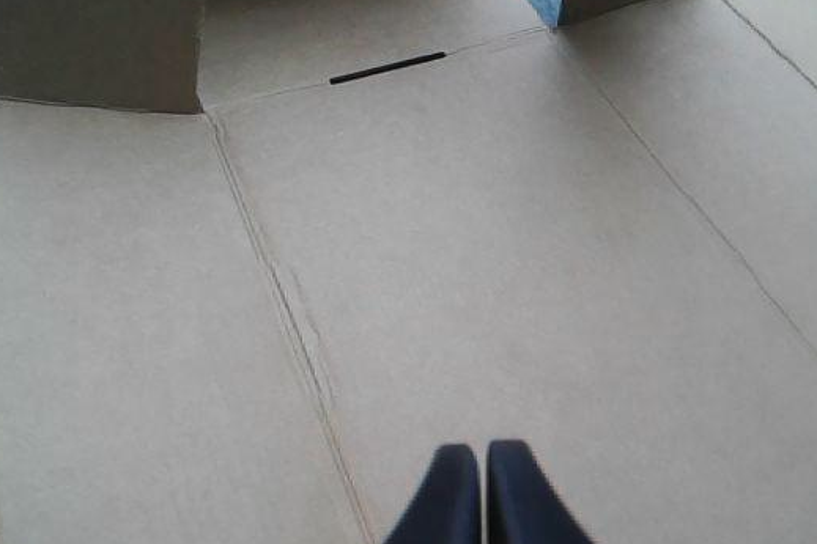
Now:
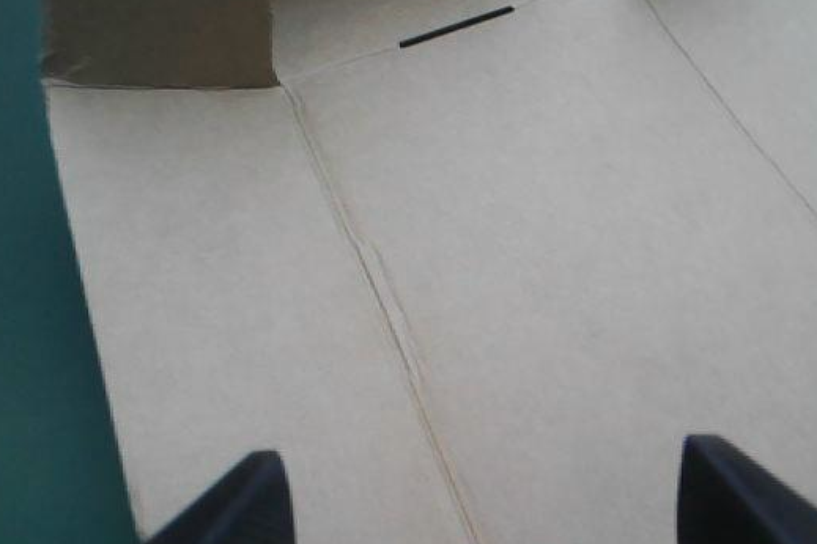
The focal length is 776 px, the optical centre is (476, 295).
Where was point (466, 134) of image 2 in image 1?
[392, 163]
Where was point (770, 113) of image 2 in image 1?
[690, 157]
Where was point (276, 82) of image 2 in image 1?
[199, 109]
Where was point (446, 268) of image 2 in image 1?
[364, 288]
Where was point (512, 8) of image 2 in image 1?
[444, 54]
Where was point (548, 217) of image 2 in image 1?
[472, 243]
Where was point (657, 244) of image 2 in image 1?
[580, 271]
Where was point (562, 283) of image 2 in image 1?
[484, 306]
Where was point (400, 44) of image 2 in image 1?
[331, 81]
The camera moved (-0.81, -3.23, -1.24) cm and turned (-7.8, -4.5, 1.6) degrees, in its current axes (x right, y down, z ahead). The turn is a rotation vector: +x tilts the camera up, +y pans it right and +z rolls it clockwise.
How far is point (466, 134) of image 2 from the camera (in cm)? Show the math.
Match in image 1: (392, 163)
Lens distortion: small
Corrected for the turn = (392, 163) rotated by (7.8, 4.5, -1.6) degrees = (446, 54)
Disparity in y = 54 - 134 = -80 px
Pixels from centre = 54 - 295 = -241 px
Depth = (focal length * move down - pixels from centre * move ahead) / disparity = (776 * (-3.23) - (-241) * (-1.24)) / (-80) = (-2506.48 - 298.84) / (-80) = -2805.32 / (-80) = 35.1 cm
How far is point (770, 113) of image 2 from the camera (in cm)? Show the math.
Match in image 1: (690, 157)
Lens distortion: small
Corrected for the turn = (690, 157) rotated by (7.8, 4.5, -1.6) degrees = (760, 32)
Disparity in y = 32 - 113 = -81 px
Pixels from centre = 32 - 295 = -263 px
Depth = (focal length * move down - pixels from centre * move ahead) / disparity = (776 * (-3.23) - (-263) * (-1.24)) / (-81) = (-2506.48 - 326.12) / (-81) = -2832.6 / (-81) = 35.0 cm
